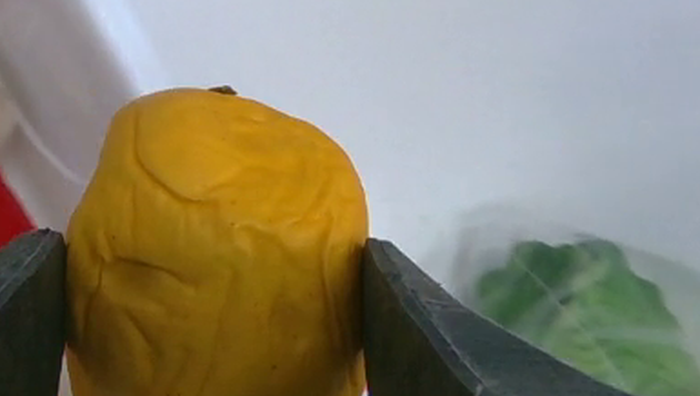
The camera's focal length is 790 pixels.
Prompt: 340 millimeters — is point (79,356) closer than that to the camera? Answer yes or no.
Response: yes

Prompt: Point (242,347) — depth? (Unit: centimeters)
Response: It's roughly 13.2 centimeters from the lens.

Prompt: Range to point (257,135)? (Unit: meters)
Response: 0.138 meters from the camera.

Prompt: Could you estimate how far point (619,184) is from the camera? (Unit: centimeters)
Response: Around 59.1 centimeters.

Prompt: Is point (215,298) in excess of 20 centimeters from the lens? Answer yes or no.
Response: no

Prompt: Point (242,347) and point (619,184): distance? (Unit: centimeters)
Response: My estimate is 50.4 centimeters.

